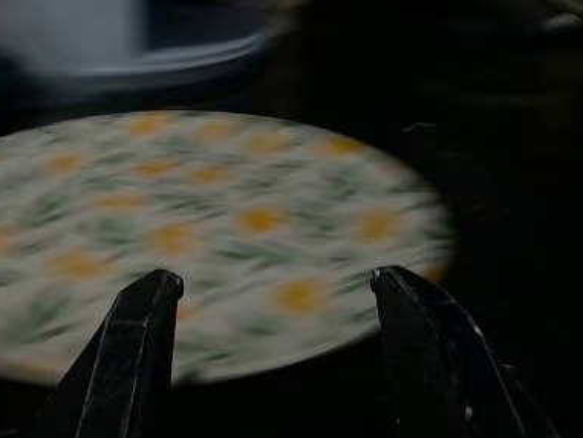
- Work out which of pixel (x=210, y=322) and the plate at (x=153, y=222) is closer to the camera.
a) pixel (x=210, y=322) b) the plate at (x=153, y=222)
- a
- I want the one farther from the camera, pixel (x=334, y=141) or pixel (x=271, y=225).
a) pixel (x=271, y=225) b) pixel (x=334, y=141)
- b
- Is pixel (x=94, y=346) nearer the camera than pixel (x=262, y=359) is?
a) No b) Yes
- b
- How far does pixel (x=470, y=153) lie from the point of view of this shot?
a) 320 mm b) 120 mm c) 196 mm d) 524 mm
- a
- What distance separates pixel (x=383, y=258) from the camera?
a) 1654 mm b) 212 mm c) 833 mm d) 420 mm
- b
- I need the actual distance from pixel (x=94, y=346) to the plate at (x=153, y=222), not the on-screen one.
a) 32 mm b) 53 mm c) 146 mm d) 88 mm
- c
